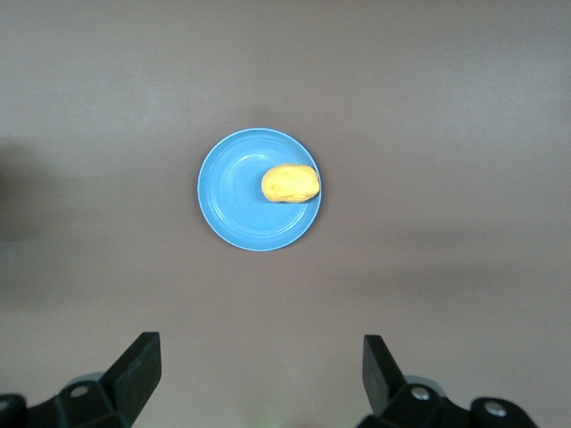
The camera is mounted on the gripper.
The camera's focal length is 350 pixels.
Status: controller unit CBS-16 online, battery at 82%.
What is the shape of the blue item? Round.
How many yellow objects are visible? One.
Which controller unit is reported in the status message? The reported controller unit is CBS-16.
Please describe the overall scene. A round blue plate rests on a plain greyish surface, with a rounded yellow object lying on its right side. Two black gripper fingers extend into view from the bottom left and bottom right. Soft shadows fall across the otherwise empty surface.
The yellow-orange potato near 291,183 — depth (millimeters)? Roughly 531 millimeters.
